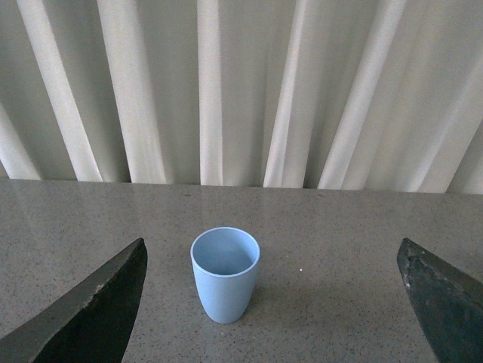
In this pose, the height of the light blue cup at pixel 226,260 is 10.3 cm.
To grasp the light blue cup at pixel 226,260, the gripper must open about 6.9 cm.
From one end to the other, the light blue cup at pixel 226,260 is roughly 11.8 cm.
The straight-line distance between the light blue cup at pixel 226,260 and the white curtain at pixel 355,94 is 36.4 cm.
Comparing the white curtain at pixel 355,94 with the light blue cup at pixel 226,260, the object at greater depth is the white curtain.
